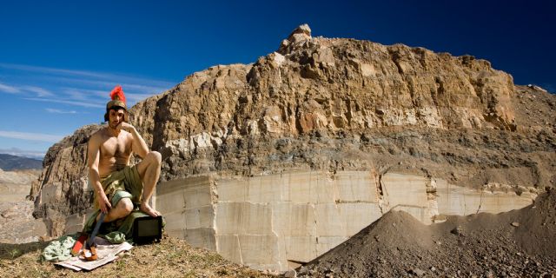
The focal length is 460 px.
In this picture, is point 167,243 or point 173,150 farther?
point 173,150

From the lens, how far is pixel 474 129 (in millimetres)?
18688

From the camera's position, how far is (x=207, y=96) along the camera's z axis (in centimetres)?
1958

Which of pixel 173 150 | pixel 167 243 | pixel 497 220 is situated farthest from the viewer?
pixel 173 150

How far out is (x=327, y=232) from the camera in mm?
15906

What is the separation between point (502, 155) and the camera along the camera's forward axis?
17812 mm

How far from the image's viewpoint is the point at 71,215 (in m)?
22.6

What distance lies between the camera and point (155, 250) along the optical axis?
25.2ft

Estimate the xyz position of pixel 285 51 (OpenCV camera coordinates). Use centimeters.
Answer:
(35, -420, 2220)

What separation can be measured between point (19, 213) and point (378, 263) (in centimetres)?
2167

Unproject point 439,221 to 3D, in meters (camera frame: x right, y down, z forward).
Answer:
(5.72, 2.91, 16.41)

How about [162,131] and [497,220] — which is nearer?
[497,220]

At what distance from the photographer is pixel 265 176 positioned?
16859 mm

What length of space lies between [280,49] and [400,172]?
921 centimetres

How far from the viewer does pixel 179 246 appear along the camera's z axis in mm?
8211

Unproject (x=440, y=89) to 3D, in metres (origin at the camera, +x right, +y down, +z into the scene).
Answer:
(6.86, -2.07, 19.45)

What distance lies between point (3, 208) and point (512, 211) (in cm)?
2689

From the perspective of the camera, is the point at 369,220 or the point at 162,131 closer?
the point at 369,220

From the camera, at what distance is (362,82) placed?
19156 millimetres

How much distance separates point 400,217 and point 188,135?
9.00 m

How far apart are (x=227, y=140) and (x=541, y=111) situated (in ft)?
44.6

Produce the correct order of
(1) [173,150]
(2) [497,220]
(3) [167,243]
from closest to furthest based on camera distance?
(3) [167,243], (2) [497,220], (1) [173,150]

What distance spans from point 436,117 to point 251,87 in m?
7.75
